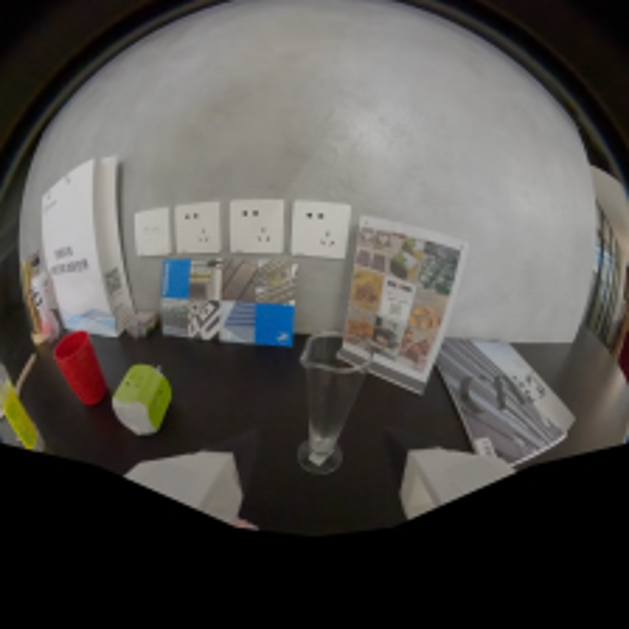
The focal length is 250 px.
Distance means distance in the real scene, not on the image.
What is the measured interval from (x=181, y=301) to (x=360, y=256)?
0.308 m

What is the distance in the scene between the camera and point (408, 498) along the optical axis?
8.9cm

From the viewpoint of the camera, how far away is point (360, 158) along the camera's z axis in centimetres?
30.6

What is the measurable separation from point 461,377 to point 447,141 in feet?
1.292

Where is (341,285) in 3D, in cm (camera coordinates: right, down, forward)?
(4.3, -5.1, 39.7)

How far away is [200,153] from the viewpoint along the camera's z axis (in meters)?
0.295

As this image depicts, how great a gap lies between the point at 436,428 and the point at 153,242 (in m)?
0.531

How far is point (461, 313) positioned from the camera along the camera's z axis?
1.382ft

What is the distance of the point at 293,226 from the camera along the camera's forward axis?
349mm

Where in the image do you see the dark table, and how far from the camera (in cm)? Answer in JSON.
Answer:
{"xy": [226, 422], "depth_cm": 25.6}

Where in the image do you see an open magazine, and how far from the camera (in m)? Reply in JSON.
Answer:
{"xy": [506, 397], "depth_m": 0.287}

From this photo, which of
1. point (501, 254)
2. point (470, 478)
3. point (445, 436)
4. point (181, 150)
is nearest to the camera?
point (470, 478)

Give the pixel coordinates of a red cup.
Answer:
[80,366]

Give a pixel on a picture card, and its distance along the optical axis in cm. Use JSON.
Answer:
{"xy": [400, 299], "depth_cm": 31.5}

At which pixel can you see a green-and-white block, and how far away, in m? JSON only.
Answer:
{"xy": [141, 397], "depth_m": 0.202}

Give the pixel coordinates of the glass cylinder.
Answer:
[327,402]

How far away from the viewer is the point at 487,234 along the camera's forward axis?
1.143 ft

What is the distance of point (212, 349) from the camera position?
1.236 feet

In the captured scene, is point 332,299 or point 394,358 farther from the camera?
point 332,299

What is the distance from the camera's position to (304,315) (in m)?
0.423

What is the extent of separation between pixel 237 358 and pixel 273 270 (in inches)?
5.82

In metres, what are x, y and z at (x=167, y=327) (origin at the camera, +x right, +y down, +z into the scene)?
(-0.271, 0.020, 0.393)

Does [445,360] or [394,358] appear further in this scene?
[445,360]
